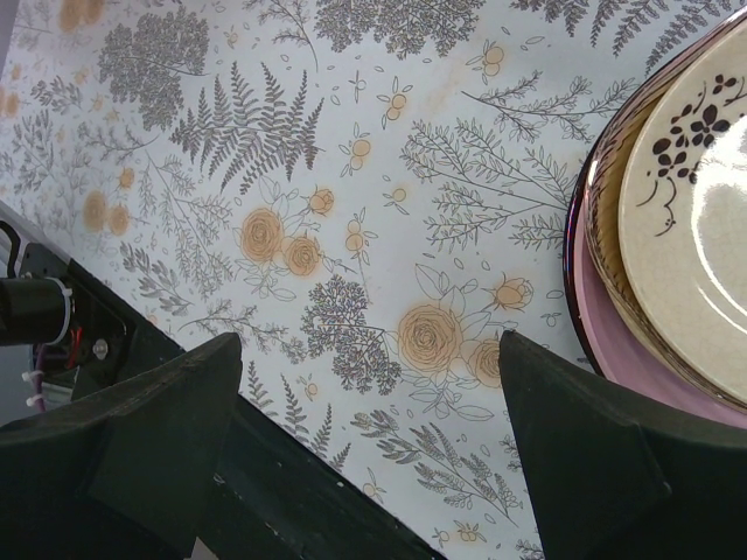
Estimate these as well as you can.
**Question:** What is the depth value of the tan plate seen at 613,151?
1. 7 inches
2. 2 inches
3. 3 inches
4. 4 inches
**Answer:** 1

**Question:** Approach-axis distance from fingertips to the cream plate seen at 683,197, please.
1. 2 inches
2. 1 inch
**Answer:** 1

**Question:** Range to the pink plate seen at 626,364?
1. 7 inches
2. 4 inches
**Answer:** 1

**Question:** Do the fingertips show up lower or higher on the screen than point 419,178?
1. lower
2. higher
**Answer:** 1

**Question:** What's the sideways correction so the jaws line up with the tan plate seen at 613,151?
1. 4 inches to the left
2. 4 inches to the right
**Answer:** 2

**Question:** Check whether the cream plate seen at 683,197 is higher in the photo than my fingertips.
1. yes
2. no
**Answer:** 1

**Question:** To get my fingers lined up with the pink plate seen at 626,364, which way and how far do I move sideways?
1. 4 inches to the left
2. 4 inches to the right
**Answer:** 2

